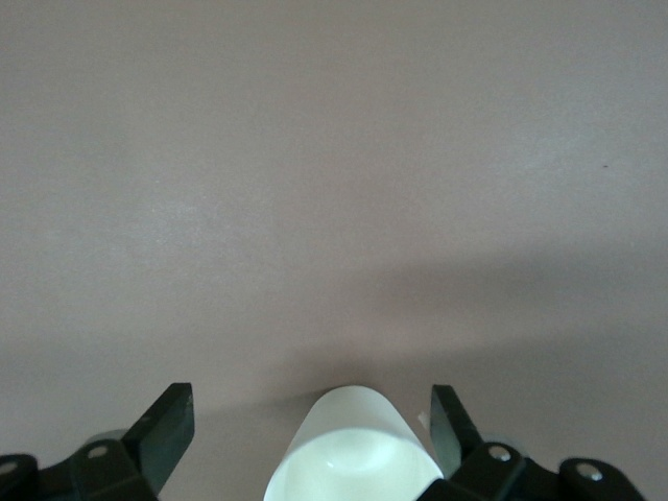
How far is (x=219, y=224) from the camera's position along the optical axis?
24.4 cm

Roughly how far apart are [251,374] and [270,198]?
4.19 inches

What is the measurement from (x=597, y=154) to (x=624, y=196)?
0.097 ft

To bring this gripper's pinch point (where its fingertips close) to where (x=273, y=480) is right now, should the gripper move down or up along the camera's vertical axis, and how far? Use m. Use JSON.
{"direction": "down", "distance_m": 0.023}

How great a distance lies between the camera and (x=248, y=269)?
244mm

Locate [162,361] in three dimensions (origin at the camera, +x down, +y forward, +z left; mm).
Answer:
(65, 245, 107)

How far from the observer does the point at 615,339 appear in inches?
9.43

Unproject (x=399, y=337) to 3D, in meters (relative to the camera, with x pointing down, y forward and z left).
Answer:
(0.049, 0.242, -0.037)

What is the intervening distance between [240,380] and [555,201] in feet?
0.714

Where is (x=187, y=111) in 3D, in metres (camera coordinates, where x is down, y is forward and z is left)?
(-0.087, 0.244, 0.091)

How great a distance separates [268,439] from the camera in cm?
24.4

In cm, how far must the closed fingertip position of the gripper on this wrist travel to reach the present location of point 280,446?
9.9

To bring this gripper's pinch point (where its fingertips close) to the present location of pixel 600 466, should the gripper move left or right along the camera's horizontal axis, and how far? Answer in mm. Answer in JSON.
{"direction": "right", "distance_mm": 73}

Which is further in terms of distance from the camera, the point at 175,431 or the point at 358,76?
the point at 358,76

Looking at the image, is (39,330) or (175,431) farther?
(39,330)

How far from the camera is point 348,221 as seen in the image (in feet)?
0.796

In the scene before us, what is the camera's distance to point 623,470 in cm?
24.0

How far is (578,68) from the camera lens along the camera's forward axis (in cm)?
24.0

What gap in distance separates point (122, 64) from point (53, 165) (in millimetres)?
75

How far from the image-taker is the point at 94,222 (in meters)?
0.246

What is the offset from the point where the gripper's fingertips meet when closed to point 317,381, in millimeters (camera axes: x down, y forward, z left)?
(14, 79, 1)

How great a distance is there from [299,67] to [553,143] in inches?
6.28

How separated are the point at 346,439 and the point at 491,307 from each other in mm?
118

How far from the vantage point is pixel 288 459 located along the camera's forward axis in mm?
157

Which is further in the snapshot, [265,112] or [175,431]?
[265,112]
